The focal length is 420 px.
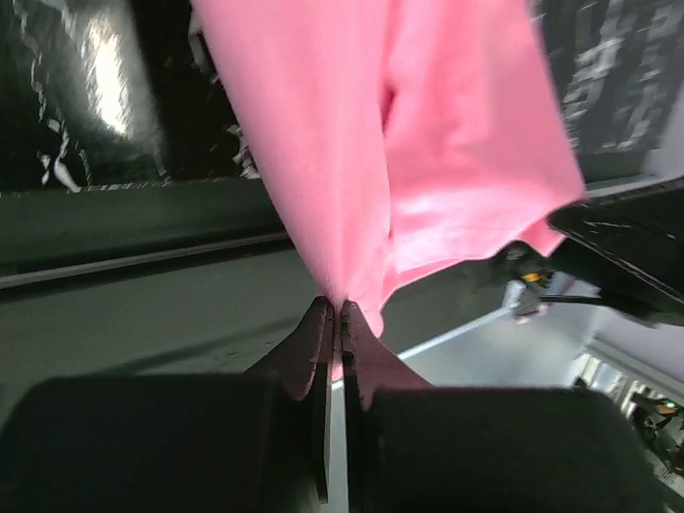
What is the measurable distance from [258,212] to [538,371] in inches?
21.07

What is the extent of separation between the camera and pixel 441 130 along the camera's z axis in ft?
0.75

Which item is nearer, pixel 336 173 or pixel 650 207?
pixel 336 173

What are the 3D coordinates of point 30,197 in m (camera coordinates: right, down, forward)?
(-0.120, -0.024, 0.157)

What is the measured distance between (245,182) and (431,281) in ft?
0.61

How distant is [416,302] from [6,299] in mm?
260

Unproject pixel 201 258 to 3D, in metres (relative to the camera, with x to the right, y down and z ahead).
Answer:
(-0.072, -0.001, 0.211)

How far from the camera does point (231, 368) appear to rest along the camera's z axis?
0.25 metres

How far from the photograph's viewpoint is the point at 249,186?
0.21 meters

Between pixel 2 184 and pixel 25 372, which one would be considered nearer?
pixel 2 184

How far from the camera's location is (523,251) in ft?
1.34

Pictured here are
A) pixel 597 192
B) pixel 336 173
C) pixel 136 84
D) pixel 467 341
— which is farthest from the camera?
pixel 597 192

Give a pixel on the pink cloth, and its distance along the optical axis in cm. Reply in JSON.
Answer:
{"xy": [406, 139], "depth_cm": 22.4}

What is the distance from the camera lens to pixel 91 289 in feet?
0.59

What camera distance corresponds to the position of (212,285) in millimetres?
218

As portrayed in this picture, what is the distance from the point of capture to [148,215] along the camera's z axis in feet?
0.61

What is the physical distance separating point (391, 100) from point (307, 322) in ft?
0.48

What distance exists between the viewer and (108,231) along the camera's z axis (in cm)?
17.9
